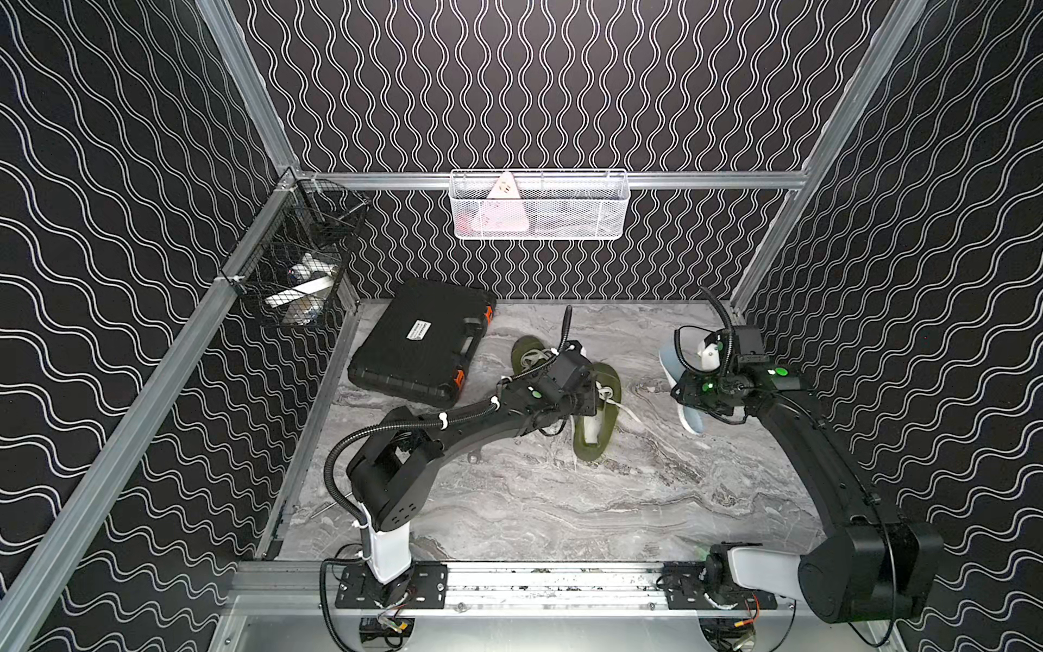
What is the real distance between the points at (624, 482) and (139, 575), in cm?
82.8
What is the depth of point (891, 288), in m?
0.731
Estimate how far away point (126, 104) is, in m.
0.550
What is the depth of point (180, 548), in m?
0.648
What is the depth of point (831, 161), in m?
0.897
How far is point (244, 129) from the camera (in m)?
0.808
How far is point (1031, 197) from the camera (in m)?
0.521
